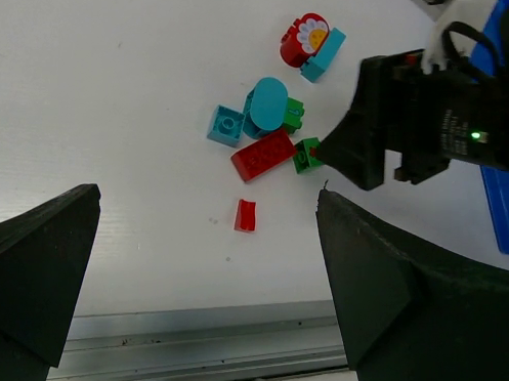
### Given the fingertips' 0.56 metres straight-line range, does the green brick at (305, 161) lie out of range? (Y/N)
N

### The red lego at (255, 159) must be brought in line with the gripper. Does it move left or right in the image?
left

